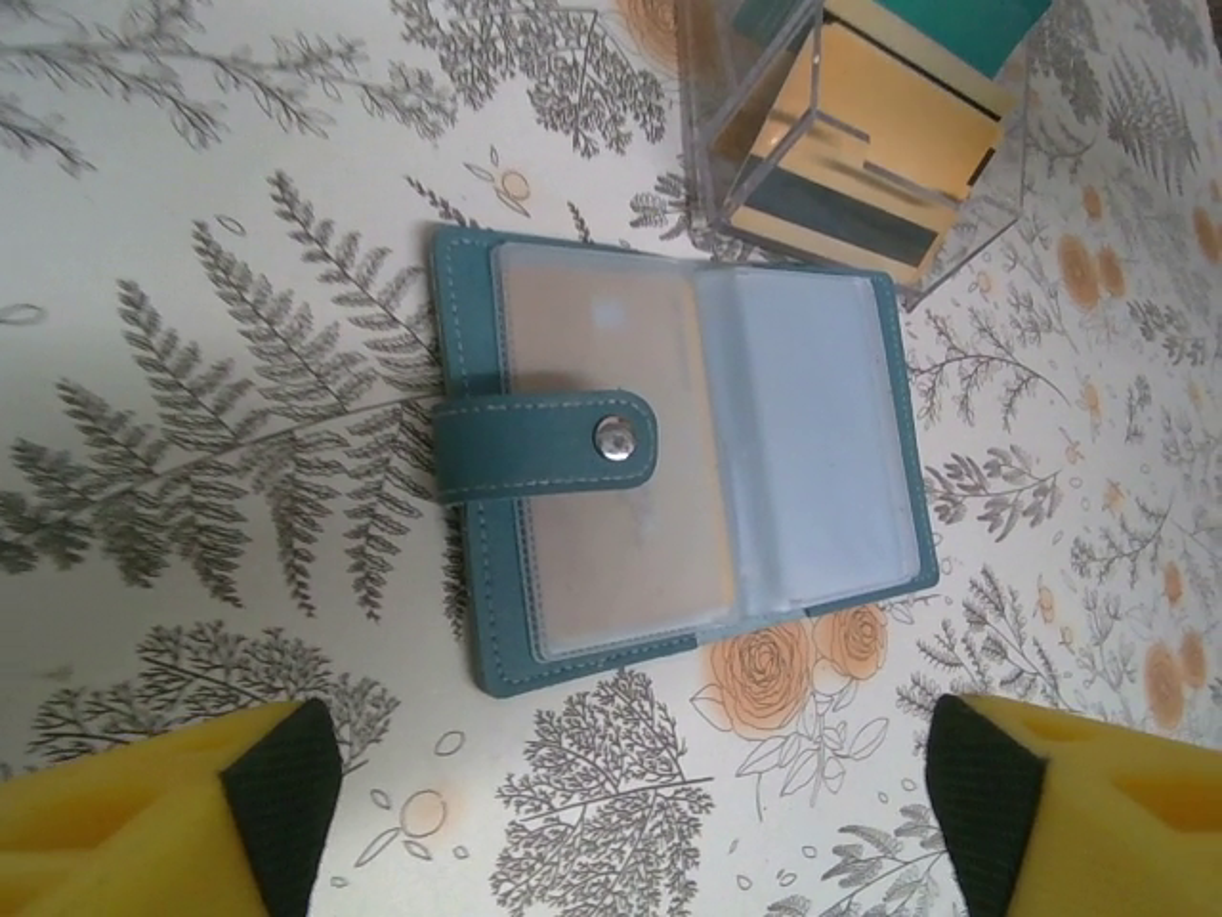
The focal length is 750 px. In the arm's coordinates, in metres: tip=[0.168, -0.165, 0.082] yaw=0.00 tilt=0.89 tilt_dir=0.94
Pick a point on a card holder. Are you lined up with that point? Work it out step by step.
Card holder: pixel (680, 467)
Going straight down, the gripper lands at: (425, 697)
Error right in the image ~ 0.059 m
Error up in the image ~ 0.053 m
Image right, in the arm's axes = (cos(yaw), sin(yaw)) = (cos(0.00), sin(0.00)) = (1.000, 0.000)
Image up, in the arm's axes = (-sin(yaw), cos(yaw)) = (0.000, 1.000)
Move = error right * image right + error up * image up = 0.059 * (1.000, 0.000) + 0.053 * (0.000, 1.000) = (0.059, 0.053) m
New position = tip + move = (0.168, -0.165) + (0.059, 0.053) = (0.227, -0.112) m
Length of the move = sqrt(0.059**2 + 0.053**2) = 0.079 m
Lined up (within 0.02 m)? 0.079 >= 0.02, so no
